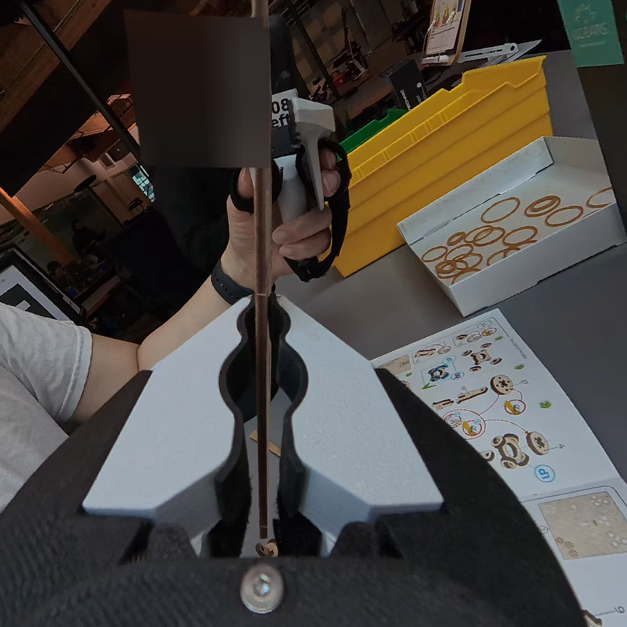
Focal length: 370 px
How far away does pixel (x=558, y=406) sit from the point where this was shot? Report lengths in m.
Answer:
0.208
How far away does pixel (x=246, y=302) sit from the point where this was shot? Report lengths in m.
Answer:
0.125
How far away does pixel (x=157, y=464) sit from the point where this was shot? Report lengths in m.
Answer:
0.067
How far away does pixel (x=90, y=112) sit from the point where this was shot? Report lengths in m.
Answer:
4.705
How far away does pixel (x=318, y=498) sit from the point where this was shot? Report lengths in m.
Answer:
0.068
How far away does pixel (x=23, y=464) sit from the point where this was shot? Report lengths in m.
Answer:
0.301
